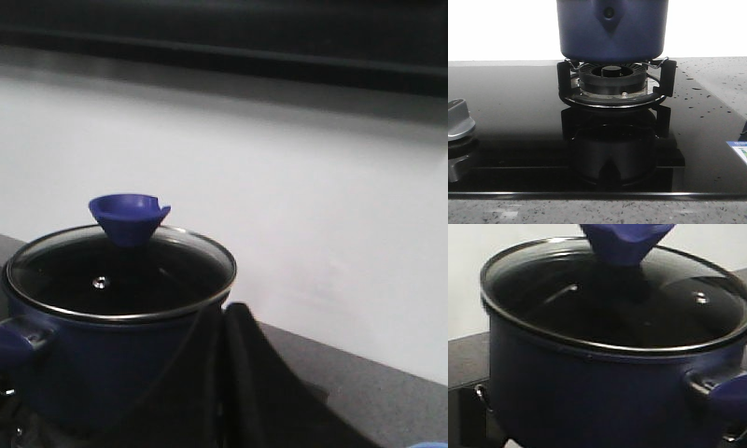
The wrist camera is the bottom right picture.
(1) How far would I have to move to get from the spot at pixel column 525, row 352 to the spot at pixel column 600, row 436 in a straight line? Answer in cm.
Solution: 6.1 cm
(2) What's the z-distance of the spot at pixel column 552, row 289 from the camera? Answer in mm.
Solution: 346 mm
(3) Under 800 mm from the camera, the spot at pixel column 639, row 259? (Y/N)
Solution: Y
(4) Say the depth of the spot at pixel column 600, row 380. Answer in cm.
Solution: 29.7 cm
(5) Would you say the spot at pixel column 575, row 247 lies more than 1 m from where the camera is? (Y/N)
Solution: N
